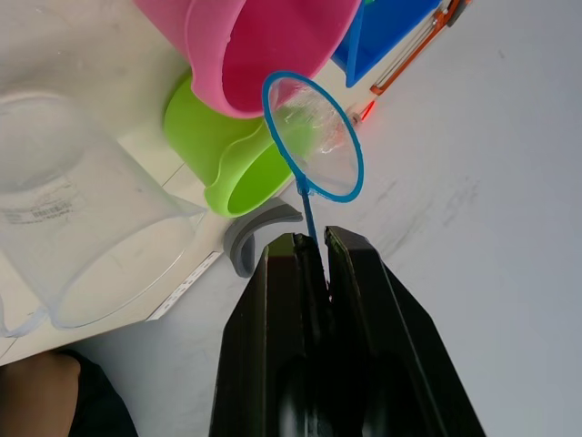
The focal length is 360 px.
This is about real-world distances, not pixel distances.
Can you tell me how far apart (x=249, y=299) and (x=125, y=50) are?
0.205 meters

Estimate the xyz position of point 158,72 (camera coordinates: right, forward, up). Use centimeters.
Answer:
(-9.1, 24.4, 9.8)

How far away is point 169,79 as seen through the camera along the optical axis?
10.12 inches

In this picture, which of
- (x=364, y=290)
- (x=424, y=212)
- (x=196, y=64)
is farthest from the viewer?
(x=424, y=212)

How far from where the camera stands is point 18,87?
18.5 centimetres

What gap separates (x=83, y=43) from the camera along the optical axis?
192 millimetres

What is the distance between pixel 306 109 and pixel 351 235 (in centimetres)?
12.5

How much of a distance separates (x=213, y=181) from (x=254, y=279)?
18.3 cm

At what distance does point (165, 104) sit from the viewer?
0.275 meters

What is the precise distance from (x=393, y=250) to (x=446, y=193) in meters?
0.165

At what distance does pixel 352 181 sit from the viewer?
0.660ft

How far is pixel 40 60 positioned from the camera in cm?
18.3

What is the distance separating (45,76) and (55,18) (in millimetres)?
33

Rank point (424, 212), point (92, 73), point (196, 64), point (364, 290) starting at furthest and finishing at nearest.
point (424, 212)
point (92, 73)
point (196, 64)
point (364, 290)

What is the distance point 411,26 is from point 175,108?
284 mm

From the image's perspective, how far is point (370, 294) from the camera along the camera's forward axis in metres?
0.065

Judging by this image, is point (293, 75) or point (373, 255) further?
point (293, 75)

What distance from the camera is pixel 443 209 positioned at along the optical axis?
75.1 cm

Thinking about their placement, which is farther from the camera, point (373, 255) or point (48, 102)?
point (48, 102)

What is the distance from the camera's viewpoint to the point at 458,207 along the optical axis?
744mm

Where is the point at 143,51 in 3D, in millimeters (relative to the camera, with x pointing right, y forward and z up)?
(-92, 221, 102)

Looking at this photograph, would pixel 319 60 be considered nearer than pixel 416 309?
No

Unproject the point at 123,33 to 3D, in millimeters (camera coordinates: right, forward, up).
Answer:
(-96, 202, 104)
